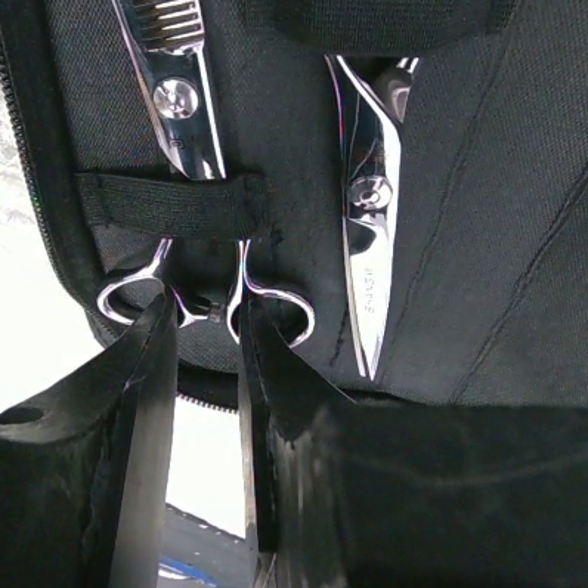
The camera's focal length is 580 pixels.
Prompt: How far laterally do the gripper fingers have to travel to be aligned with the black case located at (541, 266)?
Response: right: 3.0 inches

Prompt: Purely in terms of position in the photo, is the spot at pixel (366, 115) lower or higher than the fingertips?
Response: higher

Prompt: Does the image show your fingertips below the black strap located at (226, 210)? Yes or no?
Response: yes

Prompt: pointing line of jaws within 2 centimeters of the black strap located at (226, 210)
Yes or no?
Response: no

